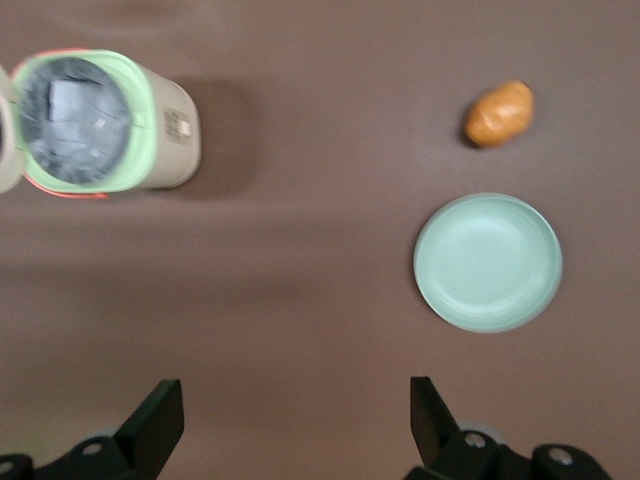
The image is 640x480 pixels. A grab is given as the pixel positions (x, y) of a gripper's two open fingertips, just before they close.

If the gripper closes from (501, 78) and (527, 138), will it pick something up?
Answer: Yes

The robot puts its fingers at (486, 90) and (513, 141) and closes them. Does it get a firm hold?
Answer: Yes

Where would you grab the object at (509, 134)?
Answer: [[481, 89], [512, 145]]

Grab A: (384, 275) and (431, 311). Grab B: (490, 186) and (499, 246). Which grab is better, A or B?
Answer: B

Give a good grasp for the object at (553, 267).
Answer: [[426, 216], [477, 250]]

